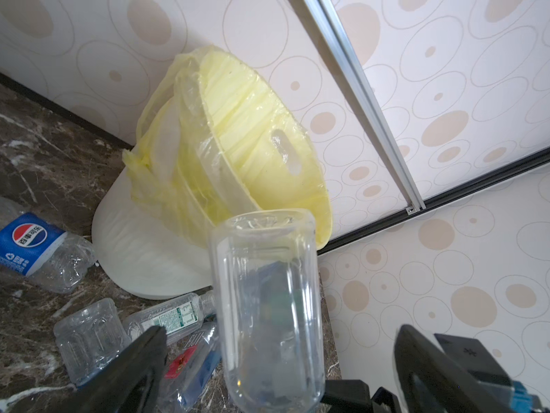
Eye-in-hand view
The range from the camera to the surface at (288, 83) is 44.5 centimetres.
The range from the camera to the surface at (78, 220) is 35.6 centimetres.
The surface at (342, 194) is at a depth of 75.8 centimetres.
